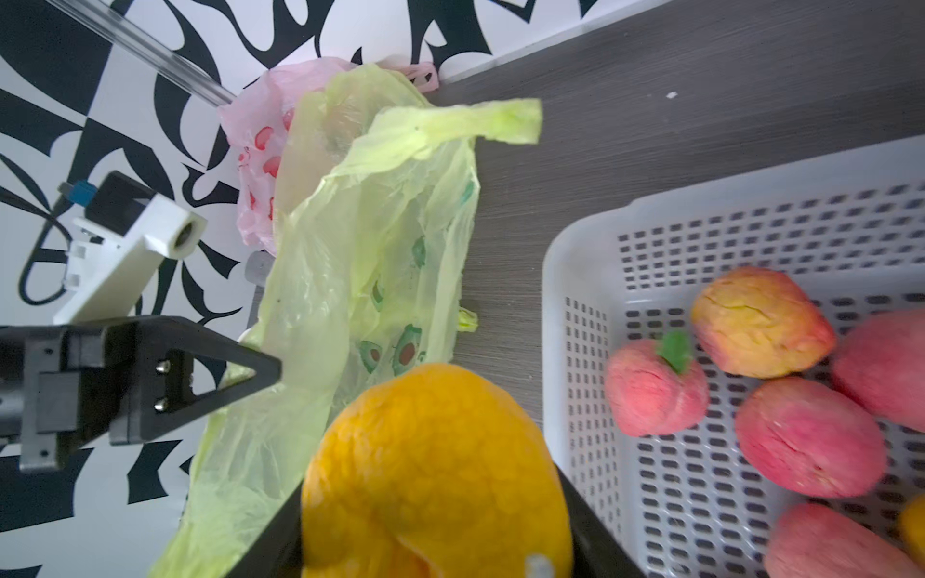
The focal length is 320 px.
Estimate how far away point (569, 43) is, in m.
0.40
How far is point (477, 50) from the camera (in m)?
0.46
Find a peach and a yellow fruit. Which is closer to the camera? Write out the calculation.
Peach: pixel (762, 330), depth ~ 20.1 cm
Yellow fruit: pixel (431, 490), depth ~ 6.1 cm
Comparison: 6.1 < 20.1
Answer: yellow fruit
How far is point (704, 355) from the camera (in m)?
0.26
